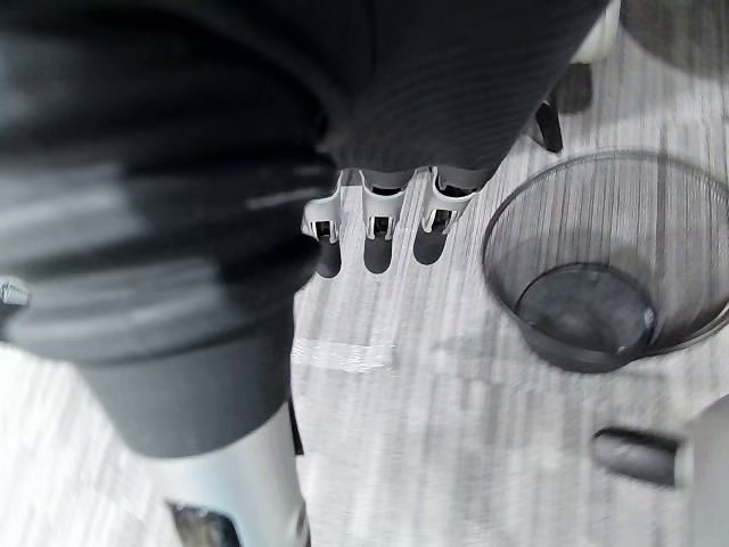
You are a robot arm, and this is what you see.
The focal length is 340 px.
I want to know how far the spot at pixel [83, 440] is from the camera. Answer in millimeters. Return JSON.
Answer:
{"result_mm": 1078}
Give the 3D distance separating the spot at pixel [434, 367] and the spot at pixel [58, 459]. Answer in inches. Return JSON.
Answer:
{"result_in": 51}
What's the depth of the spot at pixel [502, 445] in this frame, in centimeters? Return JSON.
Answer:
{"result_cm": 54}
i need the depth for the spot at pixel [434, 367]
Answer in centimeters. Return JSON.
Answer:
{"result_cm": 61}
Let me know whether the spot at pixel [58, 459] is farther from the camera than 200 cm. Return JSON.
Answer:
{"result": false}
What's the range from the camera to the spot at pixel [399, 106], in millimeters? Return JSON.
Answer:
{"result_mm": 61}
